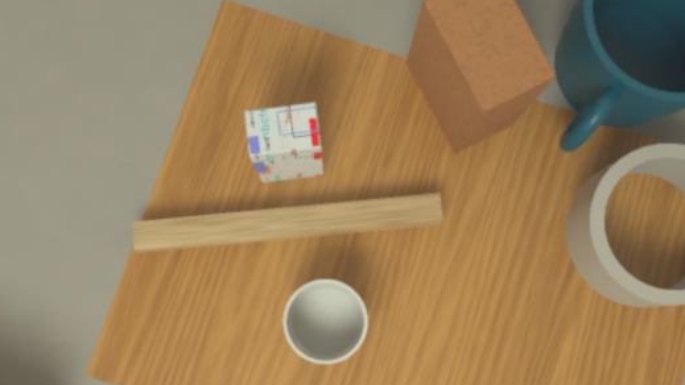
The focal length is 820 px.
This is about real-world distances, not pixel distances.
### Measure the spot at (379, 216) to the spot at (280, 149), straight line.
9.1 centimeters

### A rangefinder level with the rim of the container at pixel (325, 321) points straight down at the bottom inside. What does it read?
3.5 centimeters

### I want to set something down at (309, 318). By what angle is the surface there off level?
0°

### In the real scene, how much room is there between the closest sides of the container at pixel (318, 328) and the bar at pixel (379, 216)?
3.1 centimeters

